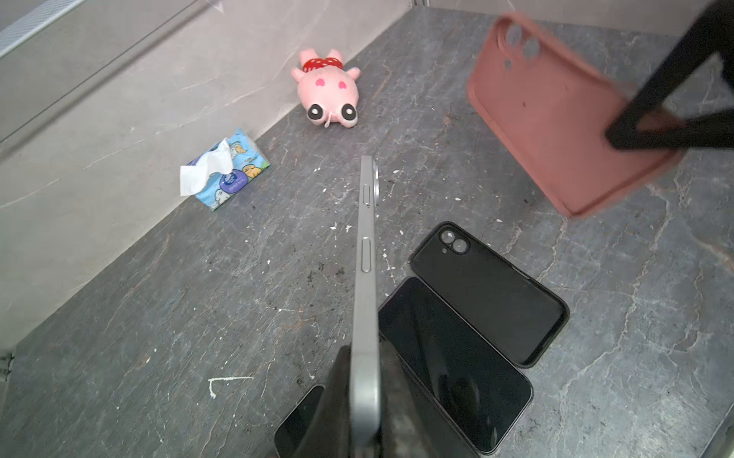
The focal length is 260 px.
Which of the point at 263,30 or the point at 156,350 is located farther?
the point at 263,30

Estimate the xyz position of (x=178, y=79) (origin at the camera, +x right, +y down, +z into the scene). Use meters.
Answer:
(-0.348, -0.239, 0.475)

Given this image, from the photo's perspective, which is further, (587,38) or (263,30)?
(263,30)

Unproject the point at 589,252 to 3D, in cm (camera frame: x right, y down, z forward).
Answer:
(22.8, 3.4, 26.2)

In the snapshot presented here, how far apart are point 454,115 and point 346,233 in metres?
0.252

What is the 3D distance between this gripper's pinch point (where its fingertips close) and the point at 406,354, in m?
0.195

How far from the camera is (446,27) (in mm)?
558

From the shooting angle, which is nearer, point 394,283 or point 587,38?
point 394,283

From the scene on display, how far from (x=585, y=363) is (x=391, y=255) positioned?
0.674 feet

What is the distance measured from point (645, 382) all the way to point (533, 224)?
0.490 feet

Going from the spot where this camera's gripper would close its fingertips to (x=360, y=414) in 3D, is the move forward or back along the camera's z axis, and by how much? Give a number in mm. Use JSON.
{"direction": "back", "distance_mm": 32}

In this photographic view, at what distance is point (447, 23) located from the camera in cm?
56.6

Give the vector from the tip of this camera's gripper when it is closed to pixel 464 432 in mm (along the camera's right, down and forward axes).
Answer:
(85, 123, 128)

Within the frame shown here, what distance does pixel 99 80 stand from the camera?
41.6 cm

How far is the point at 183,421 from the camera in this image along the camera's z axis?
0.313m

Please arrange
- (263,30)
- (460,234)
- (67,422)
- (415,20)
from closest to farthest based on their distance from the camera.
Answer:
1. (460,234)
2. (67,422)
3. (263,30)
4. (415,20)

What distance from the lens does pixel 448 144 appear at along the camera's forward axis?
0.394m

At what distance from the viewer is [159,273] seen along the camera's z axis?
1.520 ft

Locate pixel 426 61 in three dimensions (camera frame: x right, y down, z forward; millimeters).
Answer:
(122, -294, 519)

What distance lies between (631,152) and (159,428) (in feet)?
1.747

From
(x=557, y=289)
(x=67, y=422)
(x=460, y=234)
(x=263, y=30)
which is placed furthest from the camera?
(x=263, y=30)

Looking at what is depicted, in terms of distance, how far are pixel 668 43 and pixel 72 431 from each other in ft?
3.177

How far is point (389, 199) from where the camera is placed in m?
0.378

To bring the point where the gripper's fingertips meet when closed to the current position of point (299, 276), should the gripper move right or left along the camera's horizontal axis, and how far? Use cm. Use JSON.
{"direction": "left", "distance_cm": 9.4}

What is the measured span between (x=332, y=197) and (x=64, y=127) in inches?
17.77

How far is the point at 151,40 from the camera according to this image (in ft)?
1.410

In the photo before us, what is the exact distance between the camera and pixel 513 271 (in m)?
0.274
